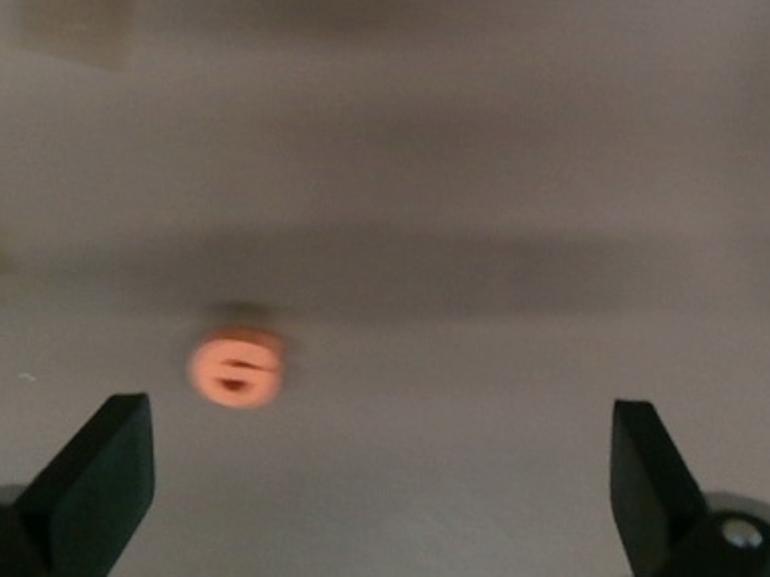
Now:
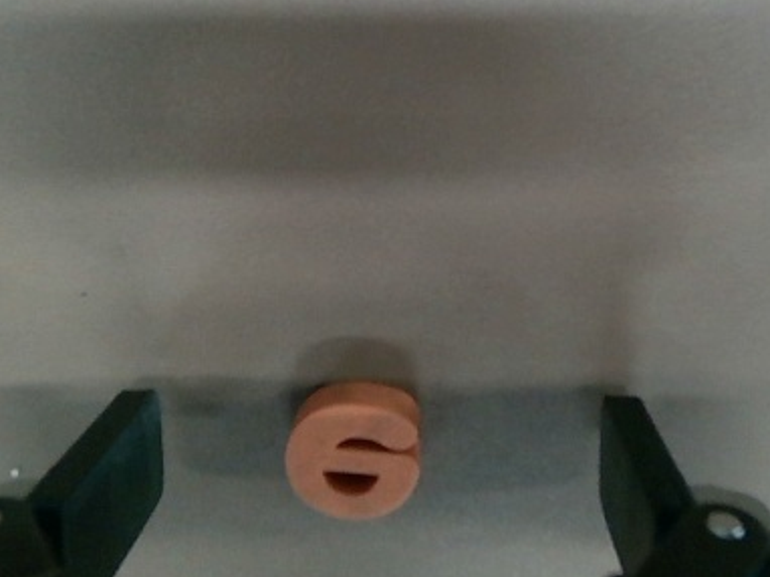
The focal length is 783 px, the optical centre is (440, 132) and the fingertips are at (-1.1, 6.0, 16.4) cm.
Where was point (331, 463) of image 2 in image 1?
[221, 373]
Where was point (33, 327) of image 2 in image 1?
[43, 292]
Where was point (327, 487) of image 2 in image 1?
[219, 387]
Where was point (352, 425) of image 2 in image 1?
[234, 353]
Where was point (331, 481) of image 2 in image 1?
[221, 384]
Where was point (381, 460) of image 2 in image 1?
[255, 374]
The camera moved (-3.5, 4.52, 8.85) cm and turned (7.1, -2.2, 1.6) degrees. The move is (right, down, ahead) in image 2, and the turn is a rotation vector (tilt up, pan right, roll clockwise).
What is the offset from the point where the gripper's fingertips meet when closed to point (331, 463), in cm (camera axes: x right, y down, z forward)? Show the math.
In image 1: (221, 373)
Lens distortion: small
Without the rotation = (221, 373) rotated by (-7.1, 2.2, -1.6) degrees = (252, 487)
Disparity in x = 252 - 331 = -79 px
Pixels from centre = 252 - 440 = -188 px
Depth = (focal length · move right - pixels from centre · move ahead) / disparity = (783 · (-3.5) - (-188) · 8.85) / (-79) = (-2740.5 - (-1663.8)) / (-79) = -1076.7 / (-79) = 13.6 cm
Right of the camera = (x - centre x) · depth / focal length = (331 - 440) · 13.6 / 783 = -1.9 cm
Down from the camera = (y - centre y) · depth / focal length = (463 - 132) · 13.6 / 783 = 5.7 cm
From the fingertips = (right, down, depth) - fingertips = (-1.9, 5.7, 13.6) - (-1.1, 6.0, 16.4) = (-0.8, -0.3, -2.8) cm
Would closing now pinch that exact spot? maybe
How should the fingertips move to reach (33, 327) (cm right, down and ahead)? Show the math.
In image 1: (43, 292)
Lens distortion: small
Without the rotation = (43, 292) rotated by (-7.1, 2.2, -1.6) degrees = (73, 403)
Disparity in y = 403 - 327 = 76 px
Pixels from centre = 403 - 132 = 271 px
Depth = (focal length · move down - pixels from centre · move ahead) / disparity = (783 · 4.52 - 271 · 8.85) / 76 = (3539.16 - 2398.35) / 76 = 1140.81 / 76 = 15.0 cm
Right of the camera = (x - centre x) · depth / focal length = (33 - 440) · 15.0 / 783 = -7.8 cm
Down from the camera = (y - centre y) · depth / focal length = (327 - 132) · 15.0 / 783 = 3.7 cm
From the fingertips = (right, down, depth) - fingertips = (-7.8, 3.7, 15.0) - (-1.1, 6.0, 16.4) = (-6.7, -2.3, -1.4) cm
Would closing now pinch that exact spot? no
